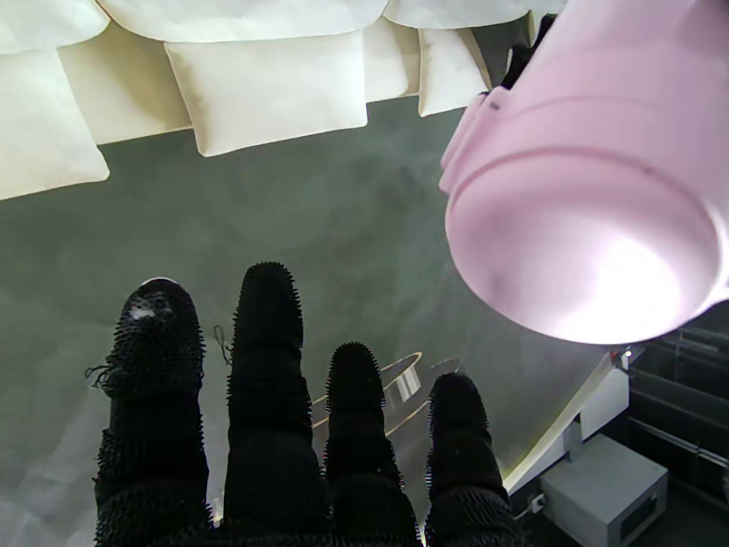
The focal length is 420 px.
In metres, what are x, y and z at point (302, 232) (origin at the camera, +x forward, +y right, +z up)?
(0.703, -0.104, 0.070)

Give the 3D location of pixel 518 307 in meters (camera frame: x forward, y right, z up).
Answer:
(0.109, 0.040, -0.009)

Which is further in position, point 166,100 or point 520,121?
point 166,100

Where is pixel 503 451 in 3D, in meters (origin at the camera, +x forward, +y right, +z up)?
(1.035, 0.350, -0.447)

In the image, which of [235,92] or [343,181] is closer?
[235,92]

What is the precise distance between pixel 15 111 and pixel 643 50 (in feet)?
1.929

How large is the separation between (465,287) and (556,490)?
188.2cm

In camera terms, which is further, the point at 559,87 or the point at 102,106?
the point at 102,106

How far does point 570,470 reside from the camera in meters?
2.266

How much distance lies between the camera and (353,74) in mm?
709

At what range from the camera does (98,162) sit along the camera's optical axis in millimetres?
508

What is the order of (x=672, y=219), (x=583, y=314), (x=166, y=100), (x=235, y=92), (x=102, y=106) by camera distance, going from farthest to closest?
1. (x=235, y=92)
2. (x=166, y=100)
3. (x=102, y=106)
4. (x=583, y=314)
5. (x=672, y=219)

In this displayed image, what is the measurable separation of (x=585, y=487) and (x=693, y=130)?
262.1 centimetres

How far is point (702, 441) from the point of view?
219.7cm

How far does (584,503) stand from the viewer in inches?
82.32

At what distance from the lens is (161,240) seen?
56.0cm

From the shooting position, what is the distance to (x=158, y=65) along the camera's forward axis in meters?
0.545

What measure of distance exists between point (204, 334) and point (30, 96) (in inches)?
13.82

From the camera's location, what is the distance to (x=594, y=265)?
0.089 m

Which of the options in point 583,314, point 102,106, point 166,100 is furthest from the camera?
point 166,100

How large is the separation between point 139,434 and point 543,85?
0.120 m

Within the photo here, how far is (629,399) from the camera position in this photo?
2534 mm

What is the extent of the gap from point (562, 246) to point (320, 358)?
2.198ft
